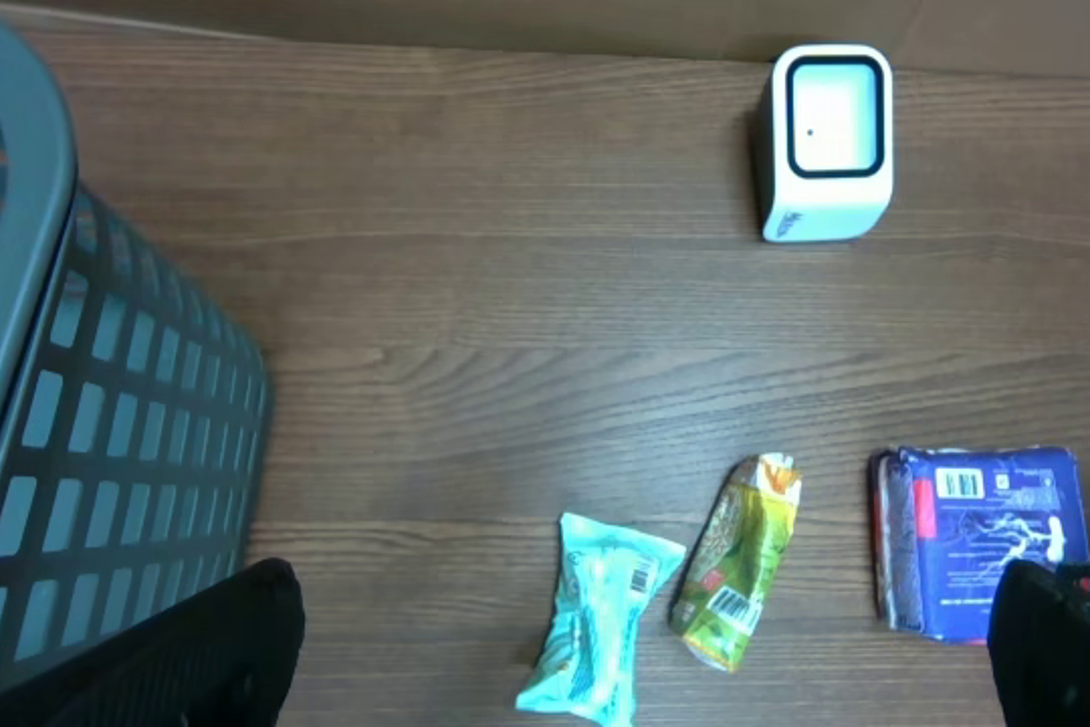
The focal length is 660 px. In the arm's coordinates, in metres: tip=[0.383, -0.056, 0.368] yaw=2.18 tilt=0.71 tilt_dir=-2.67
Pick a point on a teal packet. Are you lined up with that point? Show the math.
Teal packet: pixel (620, 562)
Going straight down, the gripper lands at: (572, 542)
Gap right in the image ≈ 0.032 m
Gap up in the image ≈ -0.012 m
Image right, in the arm's axes = (cos(yaw), sin(yaw)) = (cos(2.18), sin(2.18)) = (-0.572, 0.820)
Image up, in the arm's axes = (-sin(yaw), cos(yaw)) = (-0.820, -0.572)
Move = gap right × image right + gap up × image up = 0.032 × (-0.572, 0.820) + (-0.012) × (-0.820, -0.572) = (-0.008, 0.033) m
New position = tip + move = (0.383, -0.056) + (-0.008, 0.033) = (0.375, -0.023) m
Distance to move = √((-0.008)² + 0.033²) = 0.034 m
Lined up (within 0.02 m)? 0.034 ≥ 0.02, so no
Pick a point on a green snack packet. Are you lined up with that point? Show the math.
Green snack packet: pixel (719, 604)
Going straight down, the gripper lands at: (572, 542)
Gap right in the image ≈ 0.090 m
Gap up in the image ≈ -0.036 m
Image right, in the arm's axes = (cos(yaw), sin(yaw)) = (cos(2.18), sin(2.18)) = (-0.572, 0.820)
Image up, in the arm's axes = (-sin(yaw), cos(yaw)) = (-0.820, -0.572)
Move = gap right × image right + gap up × image up = 0.090 × (-0.572, 0.820) + (-0.036) × (-0.820, -0.572) = (-0.022, 0.094) m
New position = tip + move = (0.383, -0.056) + (-0.022, 0.094) = (0.361, 0.038) m
Distance to move = √((-0.022)² + 0.094²) = 0.097 m
Lined up (within 0.02 m)? 0.097 ≥ 0.02, so no
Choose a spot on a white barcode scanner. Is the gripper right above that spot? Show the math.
White barcode scanner: pixel (822, 124)
Going straight down, the gripper lands at: (572, 542)
Gap right in the image ≈ 0.166 m
Gap up in the image ≈ 0.290 m
Image right, in the arm's axes = (cos(yaw), sin(yaw)) = (cos(2.18), sin(2.18)) = (-0.572, 0.820)
Image up, in the arm's axes = (-sin(yaw), cos(yaw)) = (-0.820, -0.572)
Move = gap right × image right + gap up × image up = 0.166 × (-0.572, 0.820) + 0.290 × (-0.820, -0.572) = (-0.333, -0.030) m
New position = tip + move = (0.383, -0.056) + (-0.333, -0.030) = (0.050, -0.086) m
Distance to move = √((-0.333)² + (-0.030)²) = 0.334 m
Lined up (within 0.02 m)? 0.334 ≥ 0.02, so no
